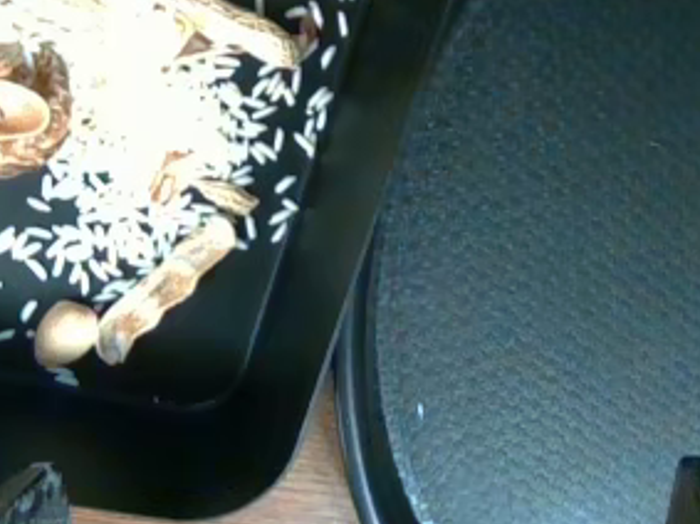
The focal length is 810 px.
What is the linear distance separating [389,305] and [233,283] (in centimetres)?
4.6

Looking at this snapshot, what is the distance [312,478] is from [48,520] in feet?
0.537

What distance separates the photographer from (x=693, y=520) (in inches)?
3.48

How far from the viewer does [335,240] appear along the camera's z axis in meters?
0.205

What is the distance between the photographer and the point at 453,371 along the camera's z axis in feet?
0.809

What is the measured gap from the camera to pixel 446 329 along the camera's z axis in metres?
0.242

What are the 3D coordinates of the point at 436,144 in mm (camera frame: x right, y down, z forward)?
(25, -33, 225)

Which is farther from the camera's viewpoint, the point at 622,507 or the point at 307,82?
the point at 622,507

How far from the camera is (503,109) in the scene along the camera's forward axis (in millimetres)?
227

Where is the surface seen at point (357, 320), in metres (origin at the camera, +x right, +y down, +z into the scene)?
(0.002, 0.016, 0.225)

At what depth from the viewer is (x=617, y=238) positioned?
246mm

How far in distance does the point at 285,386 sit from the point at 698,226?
0.462 ft

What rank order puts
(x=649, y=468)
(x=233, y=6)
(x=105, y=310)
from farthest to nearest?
(x=649, y=468)
(x=105, y=310)
(x=233, y=6)

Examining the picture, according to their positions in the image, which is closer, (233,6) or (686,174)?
(233,6)

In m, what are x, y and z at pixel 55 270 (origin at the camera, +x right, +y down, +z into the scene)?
(-0.077, 0.002, 0.212)

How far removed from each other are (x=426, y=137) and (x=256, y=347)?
0.076m

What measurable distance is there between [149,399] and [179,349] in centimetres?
1.6

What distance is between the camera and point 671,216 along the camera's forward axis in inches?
9.76

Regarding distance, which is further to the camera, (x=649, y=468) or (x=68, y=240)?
(x=649, y=468)

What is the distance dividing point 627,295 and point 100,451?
162mm

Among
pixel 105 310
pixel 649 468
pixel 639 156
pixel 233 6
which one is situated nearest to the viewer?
pixel 233 6

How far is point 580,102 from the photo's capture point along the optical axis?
0.231 meters

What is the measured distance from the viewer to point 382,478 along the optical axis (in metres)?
0.240
